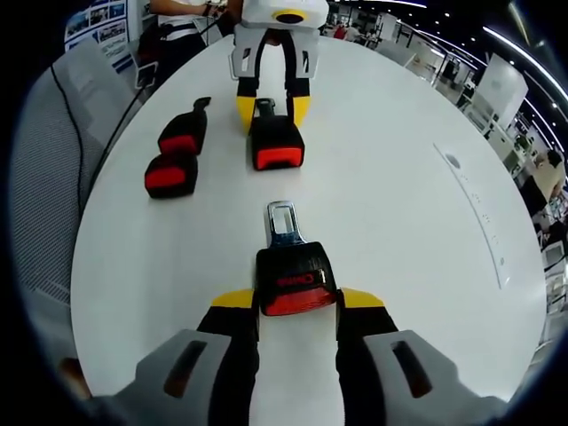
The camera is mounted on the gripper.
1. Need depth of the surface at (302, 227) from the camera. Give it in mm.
162 millimetres
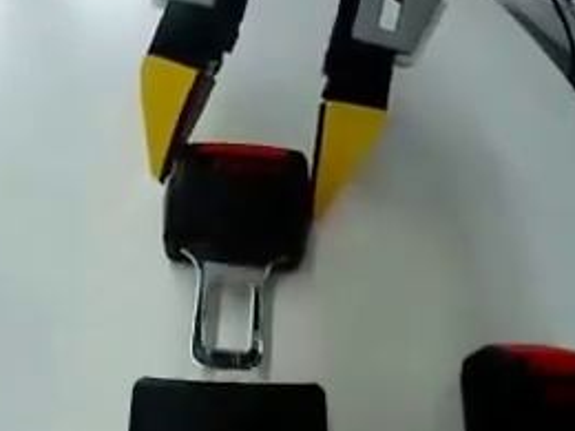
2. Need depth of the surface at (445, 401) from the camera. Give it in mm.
143 millimetres
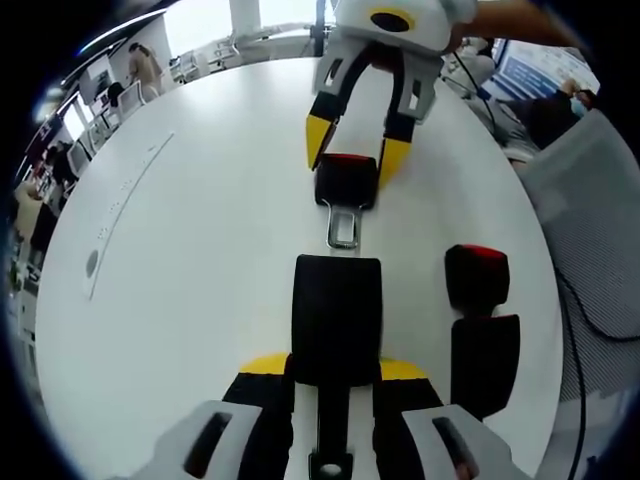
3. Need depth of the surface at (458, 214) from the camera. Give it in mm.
173 millimetres
